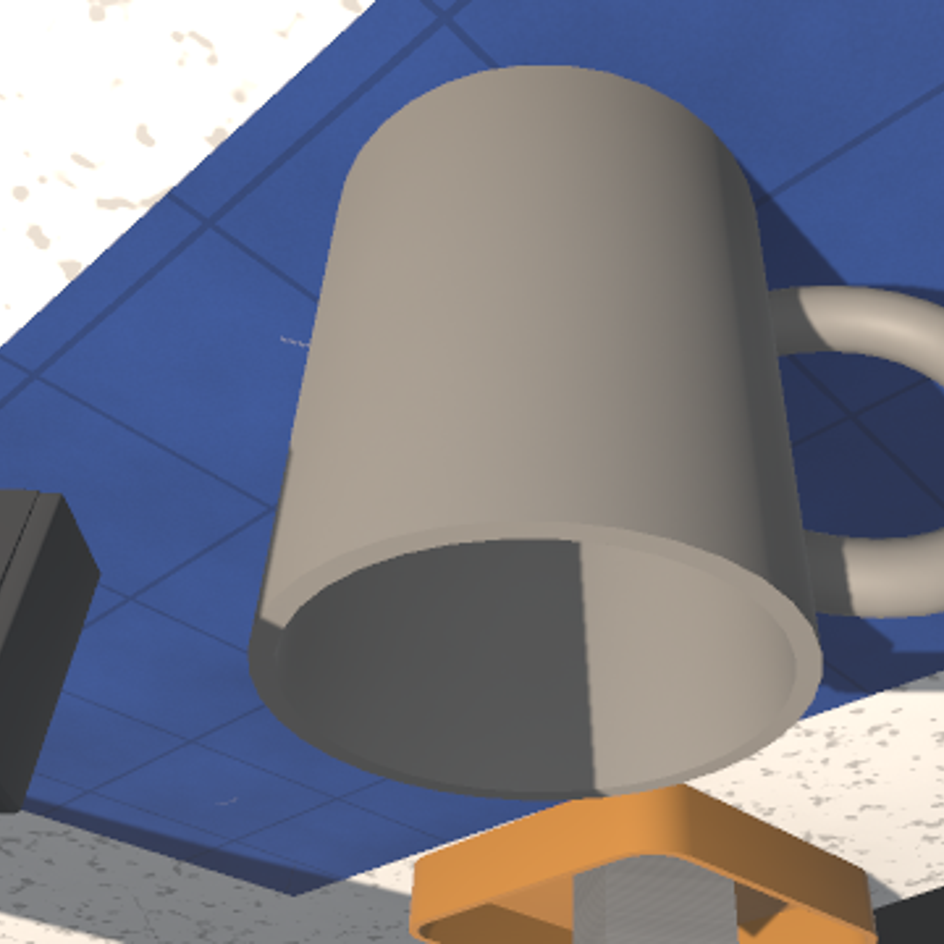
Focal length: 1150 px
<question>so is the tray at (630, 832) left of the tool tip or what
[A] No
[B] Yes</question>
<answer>[A] No</answer>
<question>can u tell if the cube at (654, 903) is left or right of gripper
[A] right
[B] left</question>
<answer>[A] right</answer>
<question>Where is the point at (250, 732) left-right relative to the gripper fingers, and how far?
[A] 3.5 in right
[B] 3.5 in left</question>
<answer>[B] 3.5 in left</answer>
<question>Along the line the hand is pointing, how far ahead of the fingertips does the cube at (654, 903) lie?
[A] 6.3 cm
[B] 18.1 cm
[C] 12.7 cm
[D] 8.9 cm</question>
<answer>[A] 6.3 cm</answer>
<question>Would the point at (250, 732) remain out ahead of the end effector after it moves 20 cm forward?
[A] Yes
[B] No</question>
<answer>[B] No</answer>
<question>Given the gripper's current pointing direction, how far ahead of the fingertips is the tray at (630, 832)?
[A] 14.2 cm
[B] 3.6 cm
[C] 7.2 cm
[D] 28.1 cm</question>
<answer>[C] 7.2 cm</answer>
